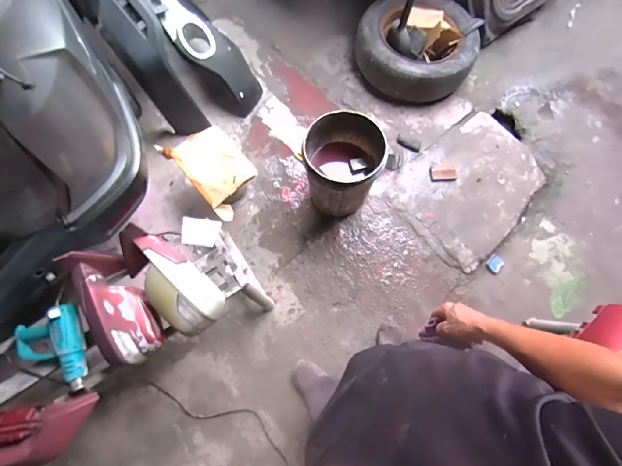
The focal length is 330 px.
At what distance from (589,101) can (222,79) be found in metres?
1.821

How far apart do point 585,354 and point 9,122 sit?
1.082 metres

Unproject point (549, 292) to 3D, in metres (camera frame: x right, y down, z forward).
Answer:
(0.964, 0.242, 1.349)

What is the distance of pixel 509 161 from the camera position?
60.14 inches

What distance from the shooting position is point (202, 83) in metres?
1.551

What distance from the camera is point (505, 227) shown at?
1417mm

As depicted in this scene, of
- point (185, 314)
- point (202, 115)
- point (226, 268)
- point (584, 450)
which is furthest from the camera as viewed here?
point (202, 115)

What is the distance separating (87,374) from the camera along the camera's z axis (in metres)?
0.949

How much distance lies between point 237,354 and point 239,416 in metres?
0.223

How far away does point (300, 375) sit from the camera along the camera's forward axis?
4.225 ft

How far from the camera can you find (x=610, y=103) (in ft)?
5.466

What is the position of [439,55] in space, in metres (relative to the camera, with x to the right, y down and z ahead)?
(0.616, -0.854, 1.606)

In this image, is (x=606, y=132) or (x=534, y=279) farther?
(x=606, y=132)

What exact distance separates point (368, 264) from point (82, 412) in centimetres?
107.3

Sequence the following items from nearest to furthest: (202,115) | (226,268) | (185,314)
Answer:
(185,314)
(226,268)
(202,115)

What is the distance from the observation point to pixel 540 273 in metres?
1.387

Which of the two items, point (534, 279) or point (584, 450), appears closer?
point (584, 450)

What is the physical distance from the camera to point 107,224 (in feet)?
3.528

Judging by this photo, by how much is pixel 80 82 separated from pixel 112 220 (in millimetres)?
437

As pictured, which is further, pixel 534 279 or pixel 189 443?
pixel 534 279

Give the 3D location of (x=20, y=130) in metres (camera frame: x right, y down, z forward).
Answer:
(-0.627, -0.221, 0.722)

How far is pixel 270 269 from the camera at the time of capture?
4.579 ft

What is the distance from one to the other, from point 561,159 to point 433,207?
72.3cm
